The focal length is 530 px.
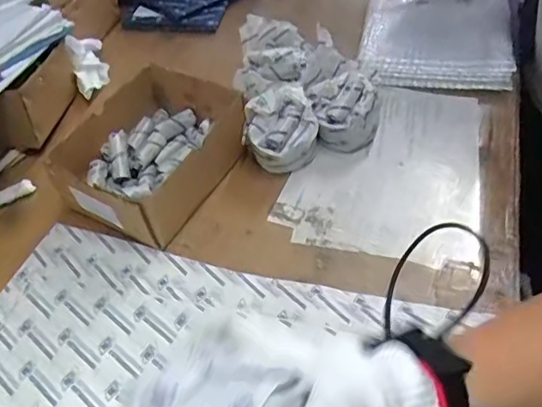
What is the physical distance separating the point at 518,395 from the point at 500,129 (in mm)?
496

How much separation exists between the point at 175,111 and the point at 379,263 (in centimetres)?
35.8

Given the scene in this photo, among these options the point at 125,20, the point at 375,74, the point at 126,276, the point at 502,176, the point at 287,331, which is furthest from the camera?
the point at 125,20

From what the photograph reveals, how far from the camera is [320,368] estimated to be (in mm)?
506

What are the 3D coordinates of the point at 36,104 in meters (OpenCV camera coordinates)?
(-0.313, -0.132, 0.714)

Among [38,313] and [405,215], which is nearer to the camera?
[38,313]

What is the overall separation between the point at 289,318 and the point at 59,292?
253mm

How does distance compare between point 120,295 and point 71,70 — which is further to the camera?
point 71,70

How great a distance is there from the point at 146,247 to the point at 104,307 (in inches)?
3.29

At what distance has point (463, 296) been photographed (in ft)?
1.81

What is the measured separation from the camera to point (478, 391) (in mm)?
348

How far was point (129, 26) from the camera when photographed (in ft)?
3.18

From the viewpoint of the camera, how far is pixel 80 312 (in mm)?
565

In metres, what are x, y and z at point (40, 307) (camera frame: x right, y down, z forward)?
(-0.245, 0.111, 0.570)

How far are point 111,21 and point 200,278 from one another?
0.57m

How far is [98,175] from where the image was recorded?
2.178 feet

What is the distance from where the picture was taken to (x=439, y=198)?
2.161 ft

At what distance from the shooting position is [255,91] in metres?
0.70

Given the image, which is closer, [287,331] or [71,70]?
[287,331]

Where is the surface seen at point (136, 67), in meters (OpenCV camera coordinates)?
(-0.256, -0.259, 1.020)

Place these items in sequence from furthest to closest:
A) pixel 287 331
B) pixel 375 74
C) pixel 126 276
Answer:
pixel 375 74 > pixel 126 276 > pixel 287 331

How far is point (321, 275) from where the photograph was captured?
0.59m

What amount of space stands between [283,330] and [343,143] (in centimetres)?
27.3
